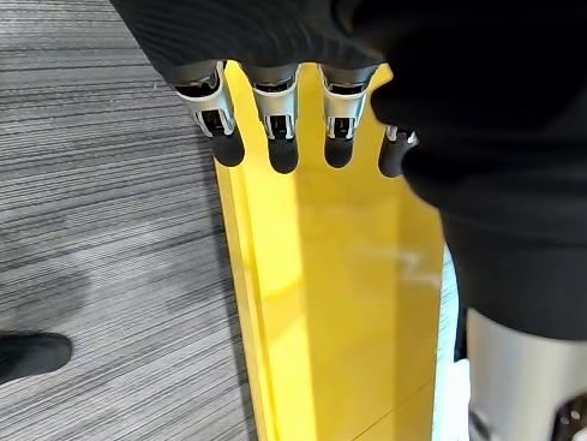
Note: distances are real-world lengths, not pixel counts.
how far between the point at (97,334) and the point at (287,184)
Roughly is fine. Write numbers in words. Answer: three hundred eighty-eight millimetres
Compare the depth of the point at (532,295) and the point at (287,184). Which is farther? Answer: the point at (287,184)
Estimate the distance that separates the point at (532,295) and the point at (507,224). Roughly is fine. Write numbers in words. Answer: fourteen millimetres
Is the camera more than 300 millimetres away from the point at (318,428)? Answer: yes
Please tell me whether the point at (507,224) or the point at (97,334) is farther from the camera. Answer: the point at (97,334)
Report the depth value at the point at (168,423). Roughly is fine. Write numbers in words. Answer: six hundred seventy-two millimetres
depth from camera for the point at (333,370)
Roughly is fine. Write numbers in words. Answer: five hundred eighty-seven millimetres
